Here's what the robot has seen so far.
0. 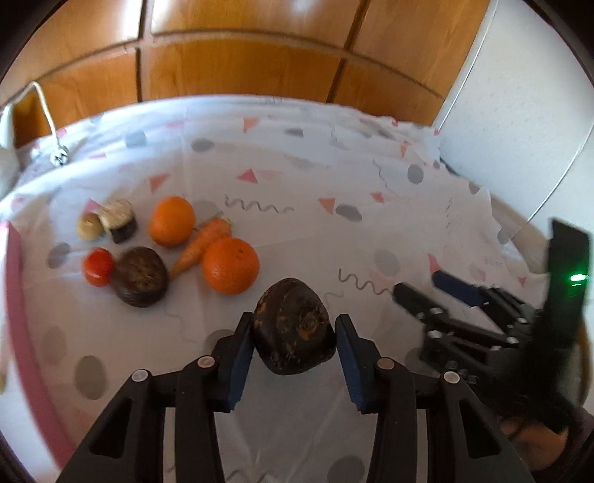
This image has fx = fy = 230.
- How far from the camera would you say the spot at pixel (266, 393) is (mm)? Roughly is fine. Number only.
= 120
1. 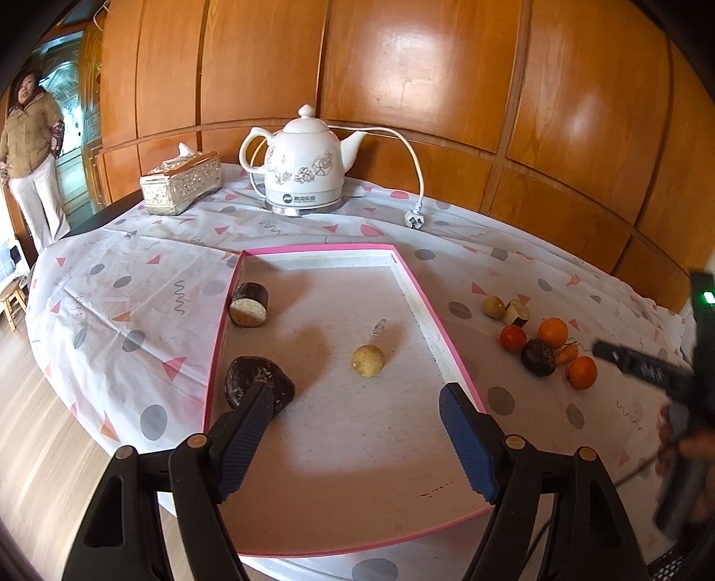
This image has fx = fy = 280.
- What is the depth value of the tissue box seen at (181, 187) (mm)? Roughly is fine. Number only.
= 428
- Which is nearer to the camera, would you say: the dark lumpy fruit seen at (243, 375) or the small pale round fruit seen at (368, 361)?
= dark lumpy fruit
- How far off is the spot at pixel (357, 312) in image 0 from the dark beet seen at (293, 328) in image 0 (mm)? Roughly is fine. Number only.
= 86
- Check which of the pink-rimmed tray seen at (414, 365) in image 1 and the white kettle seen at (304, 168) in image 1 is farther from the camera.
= white kettle
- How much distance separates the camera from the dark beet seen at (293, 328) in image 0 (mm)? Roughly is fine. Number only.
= 101
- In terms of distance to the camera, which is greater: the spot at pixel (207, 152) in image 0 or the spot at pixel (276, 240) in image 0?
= spot at pixel (207, 152) in image 0
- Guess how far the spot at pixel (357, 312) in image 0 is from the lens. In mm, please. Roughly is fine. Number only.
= 171
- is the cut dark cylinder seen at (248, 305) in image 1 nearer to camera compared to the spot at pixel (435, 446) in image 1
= No.
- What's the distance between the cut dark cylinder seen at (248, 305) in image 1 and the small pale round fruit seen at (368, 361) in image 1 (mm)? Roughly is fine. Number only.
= 114
